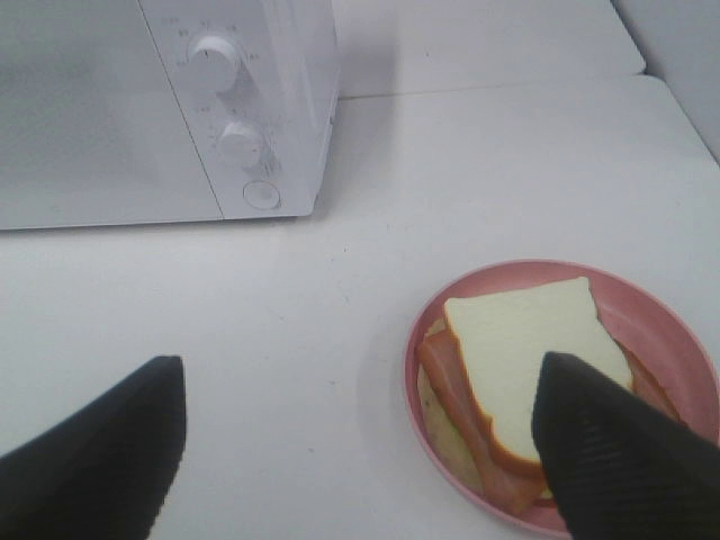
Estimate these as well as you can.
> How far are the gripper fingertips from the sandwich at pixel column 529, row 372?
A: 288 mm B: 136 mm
A: 288 mm
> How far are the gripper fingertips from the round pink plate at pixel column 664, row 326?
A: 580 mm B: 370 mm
B: 370 mm
